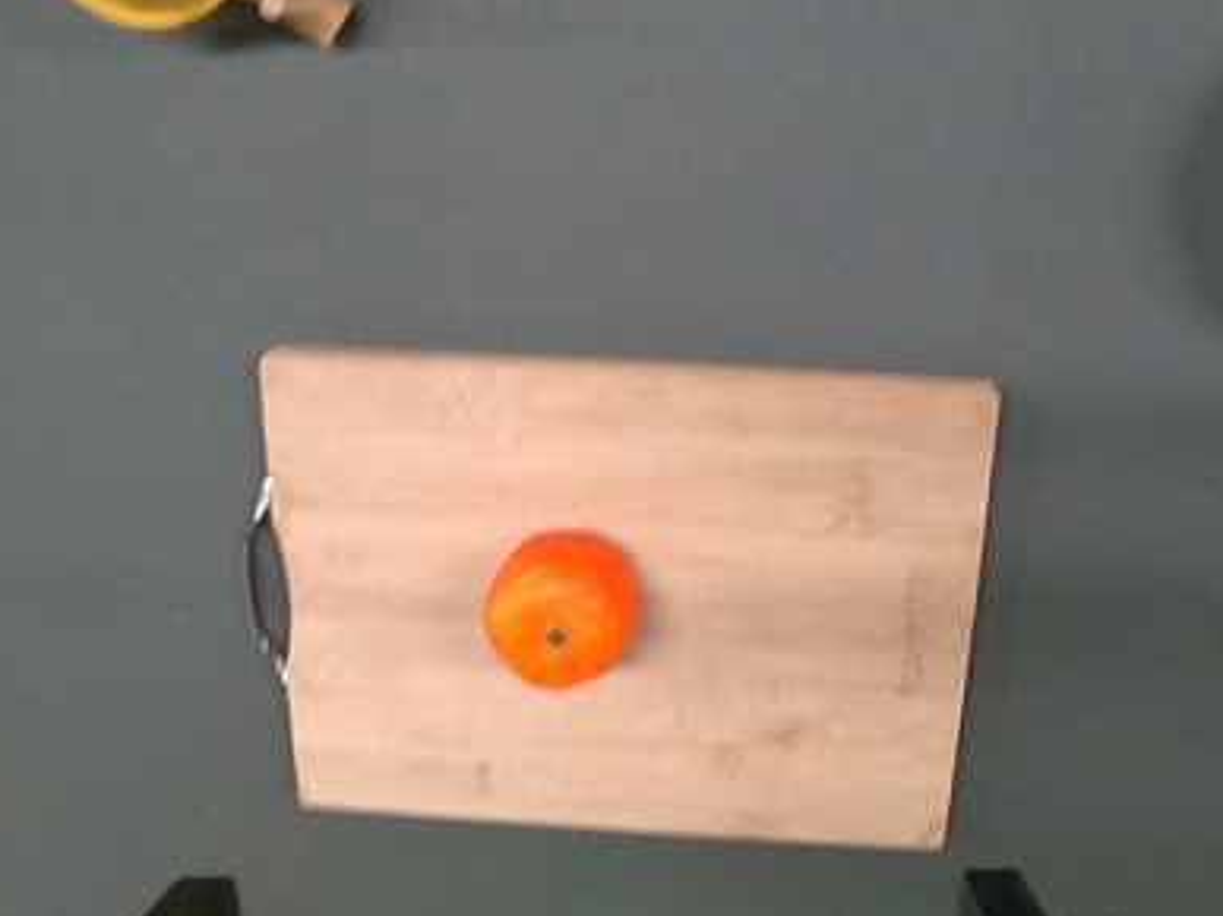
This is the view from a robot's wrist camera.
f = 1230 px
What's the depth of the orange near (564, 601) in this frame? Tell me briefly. 52.5 cm.
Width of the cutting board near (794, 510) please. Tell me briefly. Looks like 32.6 cm.
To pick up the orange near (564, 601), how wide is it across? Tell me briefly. Something like 6.8 cm.
